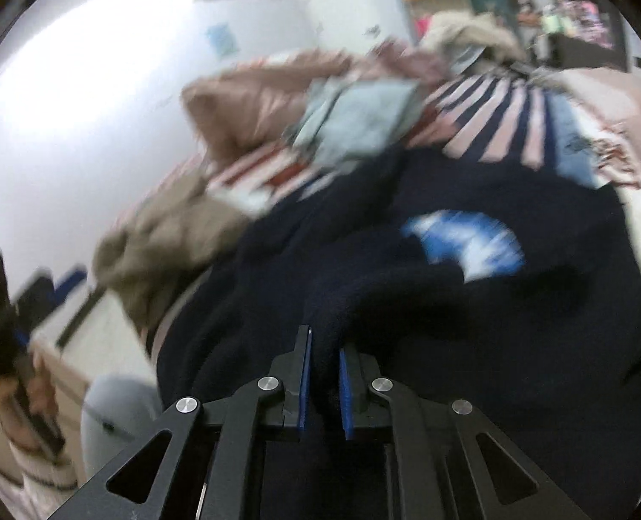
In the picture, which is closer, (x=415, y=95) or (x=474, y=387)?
(x=474, y=387)

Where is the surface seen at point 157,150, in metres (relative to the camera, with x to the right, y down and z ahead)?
(-1.405, -0.958, 1.812)

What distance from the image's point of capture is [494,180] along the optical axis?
23.5cm

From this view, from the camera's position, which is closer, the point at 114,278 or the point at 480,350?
the point at 480,350

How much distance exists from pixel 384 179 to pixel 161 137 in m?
2.327

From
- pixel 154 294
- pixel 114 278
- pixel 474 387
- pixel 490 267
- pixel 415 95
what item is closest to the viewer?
pixel 474 387

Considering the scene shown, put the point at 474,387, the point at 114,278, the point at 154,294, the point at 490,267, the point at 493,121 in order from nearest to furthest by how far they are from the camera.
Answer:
the point at 474,387
the point at 490,267
the point at 114,278
the point at 154,294
the point at 493,121

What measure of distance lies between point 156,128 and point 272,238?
2305mm

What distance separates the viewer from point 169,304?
27.7cm

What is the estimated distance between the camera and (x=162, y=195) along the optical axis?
0.361 metres

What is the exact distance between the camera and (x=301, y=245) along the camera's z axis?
23.9cm

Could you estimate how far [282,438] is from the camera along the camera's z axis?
0.062 metres

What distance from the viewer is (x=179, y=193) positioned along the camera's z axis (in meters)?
0.354

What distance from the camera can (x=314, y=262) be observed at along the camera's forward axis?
220 millimetres

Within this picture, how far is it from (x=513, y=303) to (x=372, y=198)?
0.523 feet

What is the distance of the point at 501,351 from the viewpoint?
11.4 cm

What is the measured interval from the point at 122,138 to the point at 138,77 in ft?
1.925

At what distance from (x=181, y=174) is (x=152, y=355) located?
828mm

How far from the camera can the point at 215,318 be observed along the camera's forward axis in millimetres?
214

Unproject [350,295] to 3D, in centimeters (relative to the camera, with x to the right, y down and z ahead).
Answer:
(1.4, 1.6, 11.9)

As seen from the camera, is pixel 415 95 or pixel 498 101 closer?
pixel 415 95

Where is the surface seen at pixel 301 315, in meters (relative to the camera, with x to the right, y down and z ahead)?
(-0.013, 0.039, 0.181)

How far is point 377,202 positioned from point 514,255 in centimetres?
13.5
